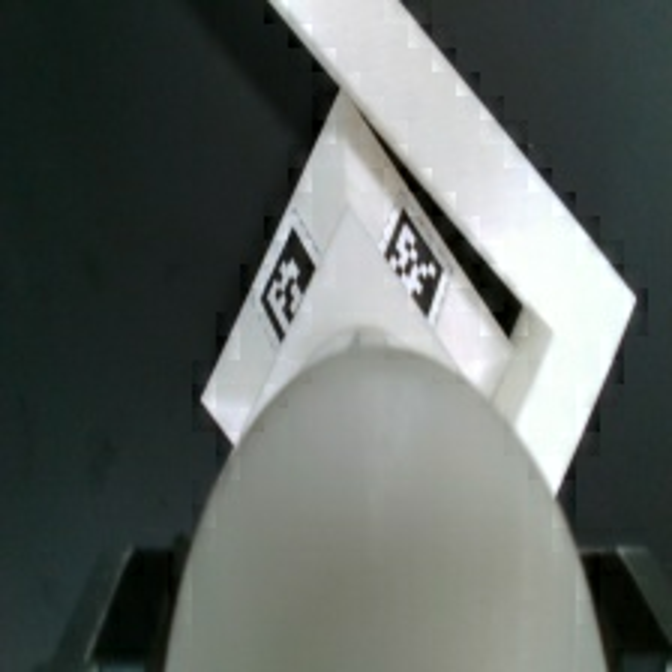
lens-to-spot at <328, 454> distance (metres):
0.064
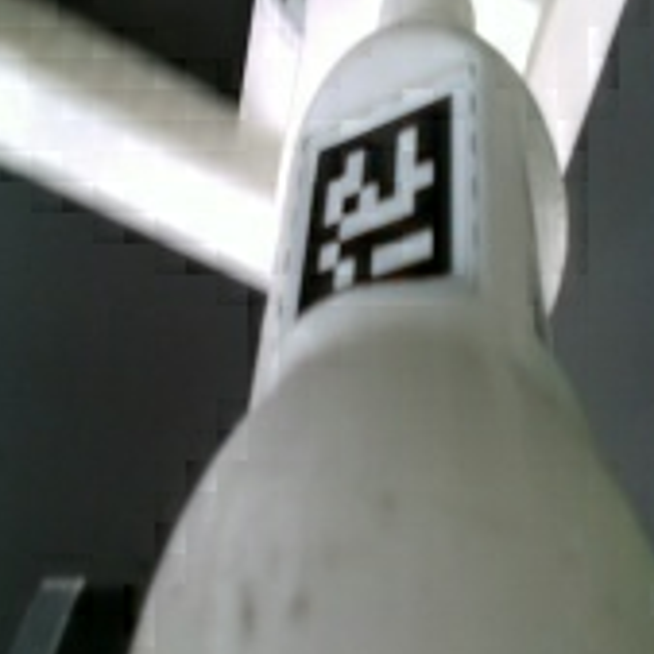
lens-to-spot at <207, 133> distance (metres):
0.207
